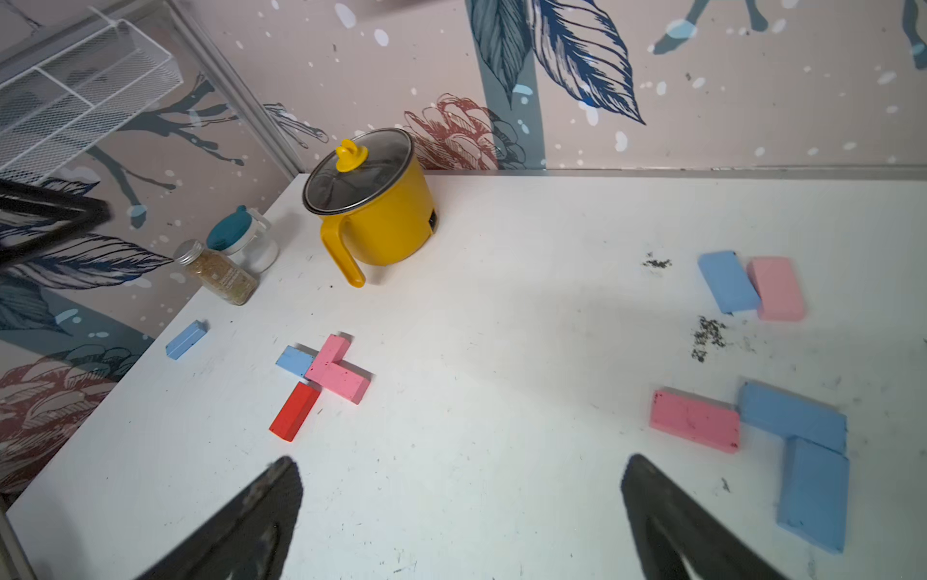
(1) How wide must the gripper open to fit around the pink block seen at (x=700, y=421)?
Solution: 32 mm
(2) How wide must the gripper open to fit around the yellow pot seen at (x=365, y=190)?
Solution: 153 mm
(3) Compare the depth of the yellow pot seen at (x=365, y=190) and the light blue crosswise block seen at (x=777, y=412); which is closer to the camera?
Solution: the light blue crosswise block
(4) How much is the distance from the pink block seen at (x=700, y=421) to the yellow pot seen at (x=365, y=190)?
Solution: 414 mm
